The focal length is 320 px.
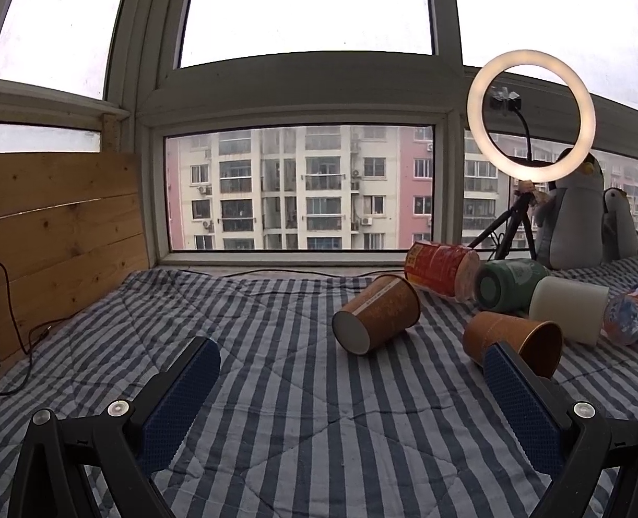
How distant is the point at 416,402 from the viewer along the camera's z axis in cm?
25.2

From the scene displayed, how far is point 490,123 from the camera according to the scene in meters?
0.549

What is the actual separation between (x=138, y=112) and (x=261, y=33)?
34.1 cm

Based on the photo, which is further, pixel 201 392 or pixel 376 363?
pixel 376 363

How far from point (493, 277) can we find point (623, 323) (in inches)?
7.94

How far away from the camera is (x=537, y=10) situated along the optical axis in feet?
1.696

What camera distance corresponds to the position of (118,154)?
1.888 ft

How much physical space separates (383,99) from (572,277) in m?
0.529

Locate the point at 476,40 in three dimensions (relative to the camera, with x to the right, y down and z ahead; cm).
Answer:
(36.7, -52.9, 57.4)

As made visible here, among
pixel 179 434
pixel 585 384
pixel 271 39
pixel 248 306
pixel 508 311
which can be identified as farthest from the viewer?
pixel 271 39

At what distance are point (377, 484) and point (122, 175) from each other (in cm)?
71.4

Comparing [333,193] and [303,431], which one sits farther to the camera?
[333,193]

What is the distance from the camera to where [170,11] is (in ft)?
1.833

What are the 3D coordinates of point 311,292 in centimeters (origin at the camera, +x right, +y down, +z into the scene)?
(-1.2, 5.3, 51.3)

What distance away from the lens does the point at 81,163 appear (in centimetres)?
46.4

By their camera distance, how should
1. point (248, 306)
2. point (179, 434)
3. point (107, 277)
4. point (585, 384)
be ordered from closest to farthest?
point (179, 434), point (585, 384), point (248, 306), point (107, 277)

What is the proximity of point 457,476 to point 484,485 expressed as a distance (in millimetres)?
21

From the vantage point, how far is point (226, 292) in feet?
1.695

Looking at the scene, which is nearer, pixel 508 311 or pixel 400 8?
pixel 508 311

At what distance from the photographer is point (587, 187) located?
0.517m

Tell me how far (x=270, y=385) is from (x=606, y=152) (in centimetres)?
100.1

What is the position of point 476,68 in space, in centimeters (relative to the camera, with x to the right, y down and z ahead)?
(35.8, -44.6, 58.6)

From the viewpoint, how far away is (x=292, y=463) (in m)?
0.192
